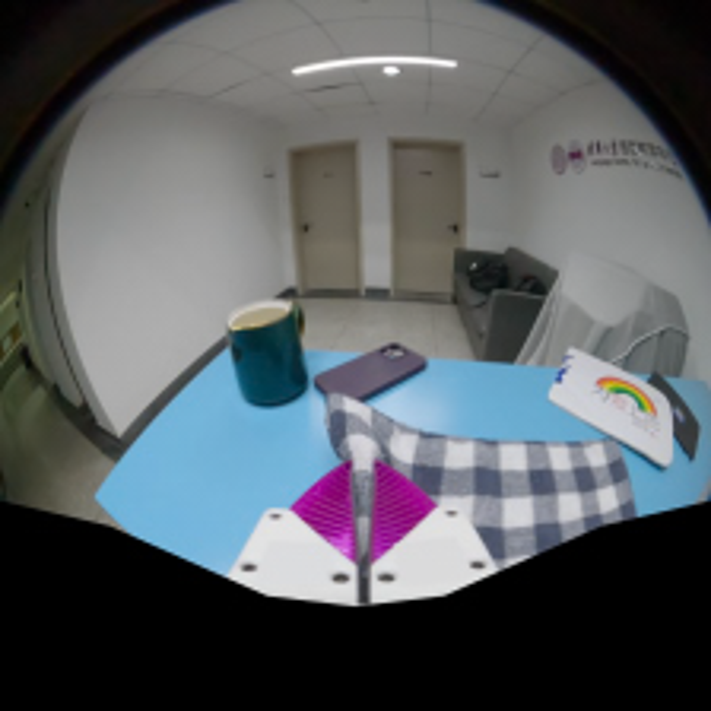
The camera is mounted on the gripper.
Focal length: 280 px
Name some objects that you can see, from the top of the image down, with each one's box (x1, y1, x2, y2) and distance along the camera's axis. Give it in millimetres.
- beige door: [390, 143, 463, 295], 2952 mm
- beige door: [292, 146, 359, 292], 3219 mm
- gray sofa: [454, 248, 559, 362], 1582 mm
- black bag: [470, 260, 508, 295], 2327 mm
- black bag: [514, 273, 546, 295], 1828 mm
- green mug: [229, 298, 308, 406], 331 mm
- purple smartphone: [314, 343, 425, 400], 425 mm

